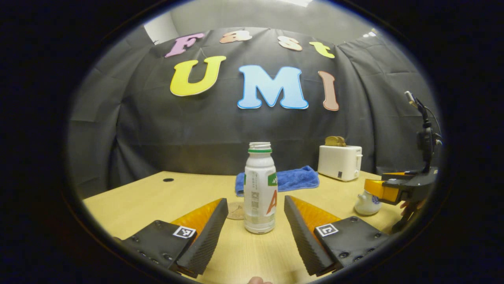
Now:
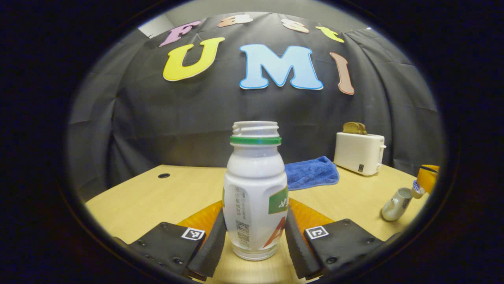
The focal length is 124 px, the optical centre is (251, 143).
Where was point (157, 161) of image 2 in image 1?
[160, 168]
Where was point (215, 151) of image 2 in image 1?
[215, 160]
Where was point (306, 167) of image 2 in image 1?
[291, 174]
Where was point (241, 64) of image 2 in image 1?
[240, 85]
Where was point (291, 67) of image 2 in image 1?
[281, 88]
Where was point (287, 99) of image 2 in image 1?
[277, 117]
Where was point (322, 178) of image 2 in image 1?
[304, 182]
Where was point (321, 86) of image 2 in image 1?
[306, 106]
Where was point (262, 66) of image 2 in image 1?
[257, 87]
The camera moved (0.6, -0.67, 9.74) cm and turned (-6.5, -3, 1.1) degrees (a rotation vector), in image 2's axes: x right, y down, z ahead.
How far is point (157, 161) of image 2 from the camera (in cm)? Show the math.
In image 1: (160, 168)
Lens distortion: too large to triangulate
Estimated depth ≈ 56.7 cm
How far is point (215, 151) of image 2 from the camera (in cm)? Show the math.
In image 1: (215, 160)
Lens distortion: small
Without the rotation = (215, 160) rotated by (6.5, 3, -1.1) degrees = (222, 146)
Shift in x = 222 − 215 = 7 px, too small to triangulate
Estimated depth ≈ 52.4 cm
